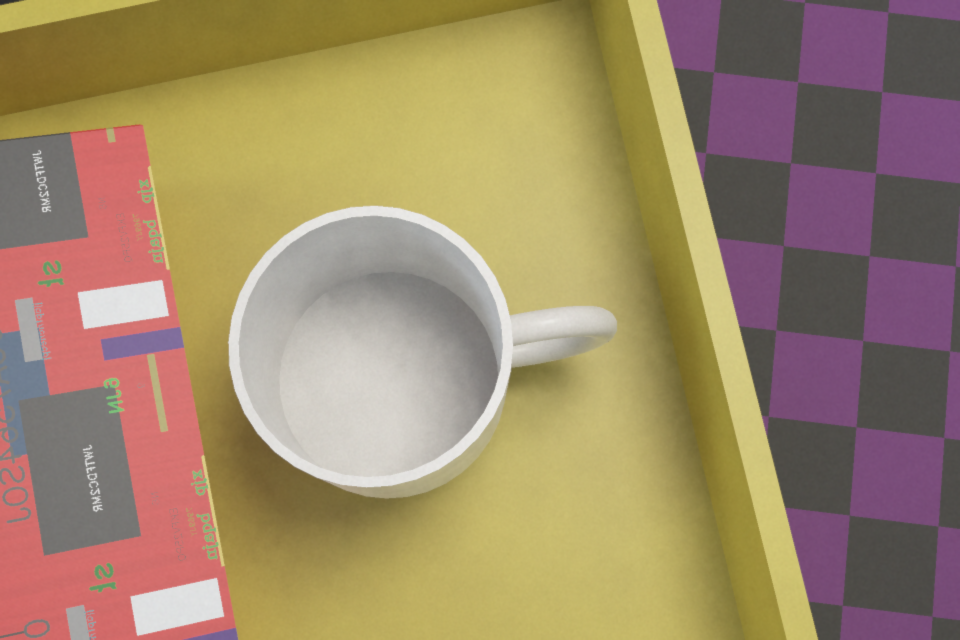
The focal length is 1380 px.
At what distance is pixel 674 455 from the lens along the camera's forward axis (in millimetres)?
502

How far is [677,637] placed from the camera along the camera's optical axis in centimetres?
49.1

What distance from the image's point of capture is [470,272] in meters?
0.440

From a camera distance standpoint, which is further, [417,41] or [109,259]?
[417,41]

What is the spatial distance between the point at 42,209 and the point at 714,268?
0.705ft

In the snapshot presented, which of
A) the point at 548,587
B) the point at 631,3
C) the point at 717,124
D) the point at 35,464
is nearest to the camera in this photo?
the point at 35,464

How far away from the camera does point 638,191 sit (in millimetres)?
512

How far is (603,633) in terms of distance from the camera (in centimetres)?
49.1

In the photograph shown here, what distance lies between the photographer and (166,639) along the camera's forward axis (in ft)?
1.378

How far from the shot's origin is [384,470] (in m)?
0.497

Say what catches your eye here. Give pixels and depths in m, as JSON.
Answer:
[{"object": "mug", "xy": [386, 349], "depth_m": 0.504}]

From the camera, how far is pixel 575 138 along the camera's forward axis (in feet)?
1.710

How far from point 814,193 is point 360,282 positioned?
0.175 meters

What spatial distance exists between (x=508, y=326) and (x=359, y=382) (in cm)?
10.2

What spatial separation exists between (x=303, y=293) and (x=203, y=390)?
5.7 cm

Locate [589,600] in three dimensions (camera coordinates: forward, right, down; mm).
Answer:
(493, 39, 100)

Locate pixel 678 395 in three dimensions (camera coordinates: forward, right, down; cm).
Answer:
(50.5, 7.3, 2.8)

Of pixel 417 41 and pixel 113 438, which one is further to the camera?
pixel 417 41
